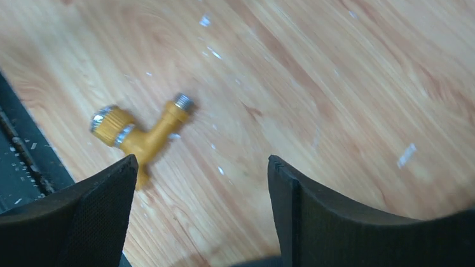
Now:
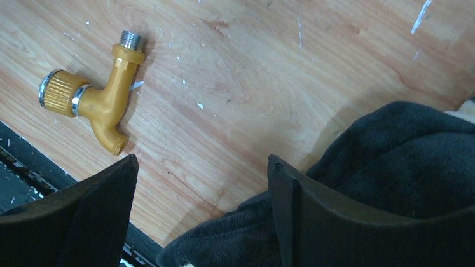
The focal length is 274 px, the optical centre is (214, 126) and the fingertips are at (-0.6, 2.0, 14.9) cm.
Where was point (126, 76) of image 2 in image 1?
[168, 129]
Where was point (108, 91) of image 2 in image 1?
[149, 135]
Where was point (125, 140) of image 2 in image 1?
[146, 179]
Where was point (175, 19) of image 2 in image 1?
[221, 95]
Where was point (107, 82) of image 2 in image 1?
[151, 129]
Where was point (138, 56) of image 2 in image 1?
[184, 116]
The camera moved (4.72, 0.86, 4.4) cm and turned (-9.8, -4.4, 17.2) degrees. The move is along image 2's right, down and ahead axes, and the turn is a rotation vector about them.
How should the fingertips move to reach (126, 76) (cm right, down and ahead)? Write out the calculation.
Match in image 1: (168, 129)
Lens distortion: small
Without the rotation = (168, 129) rotated by (9.8, 4.4, -17.2) degrees = (185, 93)
Disparity in x = 185 - 126 = 59 px
Pixels from centre = 185 - 214 = -29 px
Depth = (focal length * move right - pixels from centre * move ahead) / disparity = (274 * 4.72 - (-29) * 4.4) / 59 = (1293.28 - (-127.6)) / 59 = 1420.88 / 59 = 24.1 cm
Right of the camera = (x - centre x) * depth / focal length = (126 - 214) * 24.1 / 274 = -7.7 cm
Down from the camera = (y - centre y) * depth / focal length = (76 - 126) * 24.1 / 274 = -4.4 cm
From the fingertips = (right, down, depth) - fingertips = (-7.7, -4.4, 24.1) - (-0.6, 2.0, 14.9) = (-7.1, -6.4, 9.2) cm
Between the fingers? no
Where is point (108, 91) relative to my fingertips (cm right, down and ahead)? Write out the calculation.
Match in image 1: (149, 135)
Lens distortion: small
Without the rotation = (149, 135) rotated by (9.8, 4.4, -17.2) degrees = (169, 104)
Disparity in x = 169 - 108 = 61 px
Pixels from centre = 169 - 214 = -45 px
Depth = (focal length * move right - pixels from centre * move ahead) / disparity = (274 * 4.72 - (-45) * 4.4) / 61 = (1293.28 - (-198)) / 61 = 1491.28 / 61 = 24.4 cm
Right of the camera = (x - centre x) * depth / focal length = (108 - 214) * 24.4 / 274 = -9.4 cm
Down from the camera = (y - centre y) * depth / focal length = (91 - 126) * 24.4 / 274 = -3.1 cm
From the fingertips = (right, down, depth) - fingertips = (-9.4, -3.1, 24.4) - (-0.6, 2.0, 14.9) = (-8.8, -5.1, 9.5) cm
Between the fingers? no
